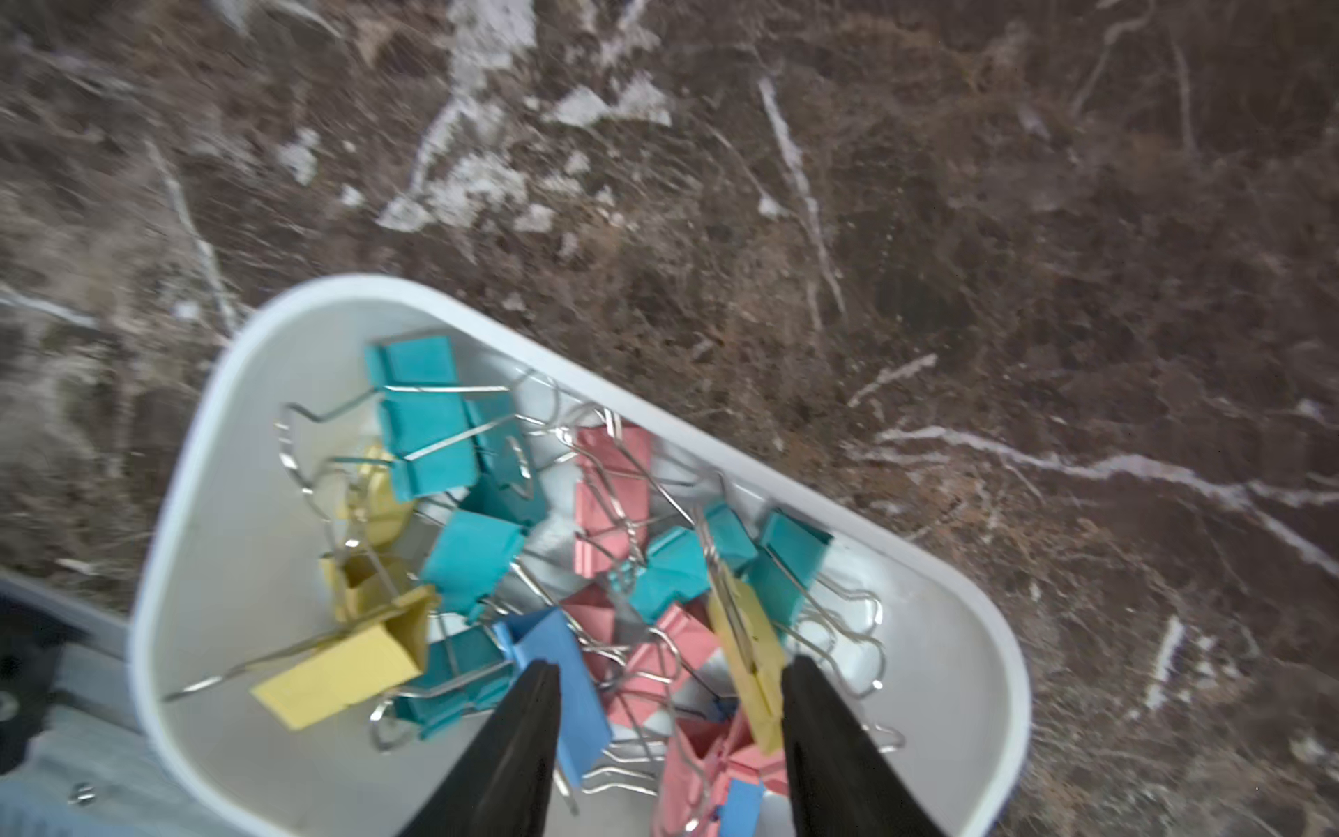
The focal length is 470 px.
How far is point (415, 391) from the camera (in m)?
0.16
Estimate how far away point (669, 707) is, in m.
0.19
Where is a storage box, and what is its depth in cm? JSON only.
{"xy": [218, 450], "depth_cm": 13.0}
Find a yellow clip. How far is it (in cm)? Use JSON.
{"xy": [745, 651], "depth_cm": 15.3}
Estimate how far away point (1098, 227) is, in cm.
17.6
